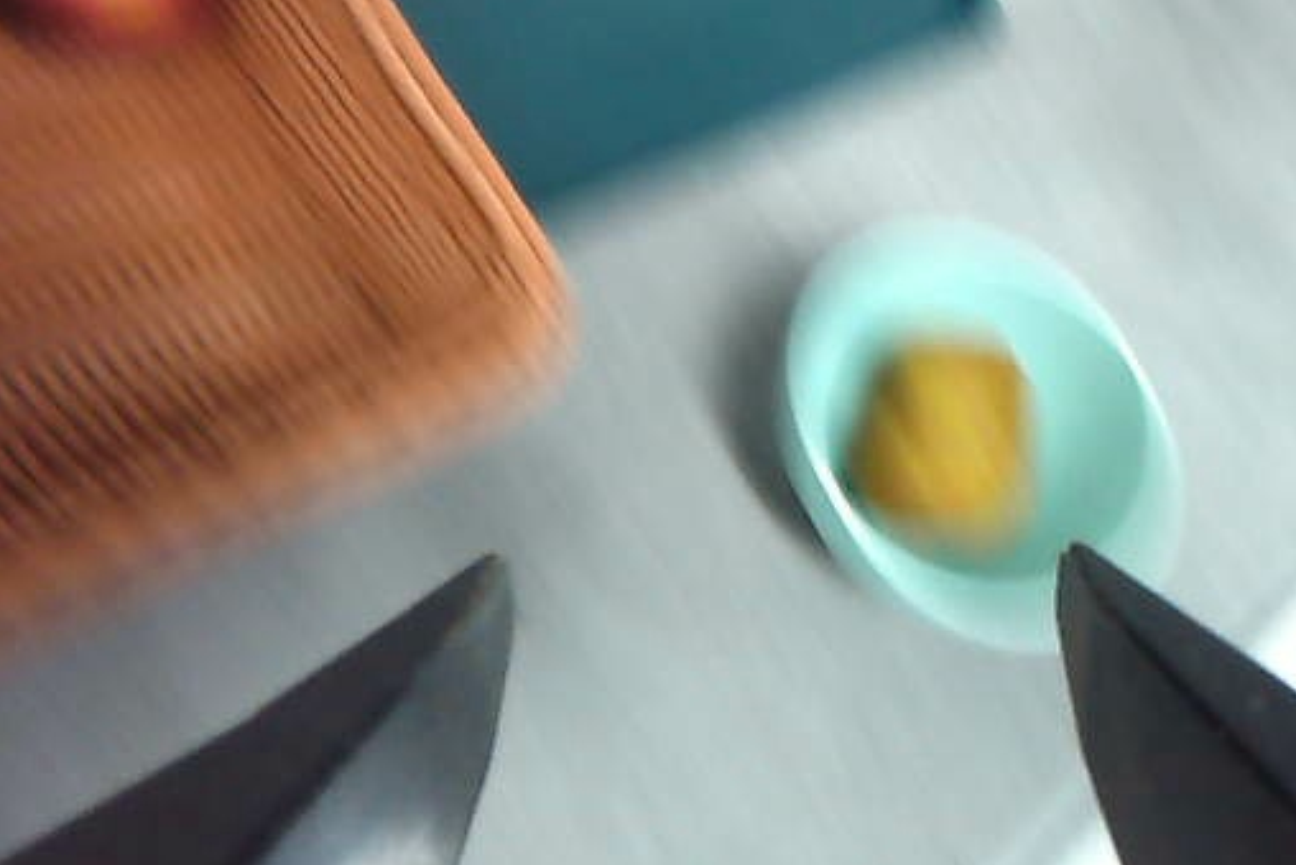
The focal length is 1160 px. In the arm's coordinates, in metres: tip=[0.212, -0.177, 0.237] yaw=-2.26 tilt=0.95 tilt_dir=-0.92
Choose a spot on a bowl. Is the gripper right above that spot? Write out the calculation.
Bowl: at (932, 276)
Going straight down, the gripper lands at: (538, 848)
Offset right in the picture ≈ 0.109 m
Offset up in the picture ≈ 0.178 m
Picture right, in the arm's axes = (cos(yaw), sin(yaw)) = (cos(-2.26), sin(-2.26)) = (-0.636, -0.772)
Picture up, in the arm's axes = (-sin(yaw), cos(yaw)) = (0.772, -0.636)
Move = offset right * picture right + offset up * picture up = 0.109 * (-0.636, -0.772) + 0.178 * (0.772, -0.636) = (0.068, -0.197) m
New position = tip + move = (0.212, -0.177) + (0.068, -0.197) = (0.280, -0.374) m
Distance to move = sqrt(0.068^2 + (-0.197)^2) = 0.208 m
Lined up (within 0.02 m)? 0.208 >= 0.02, so no
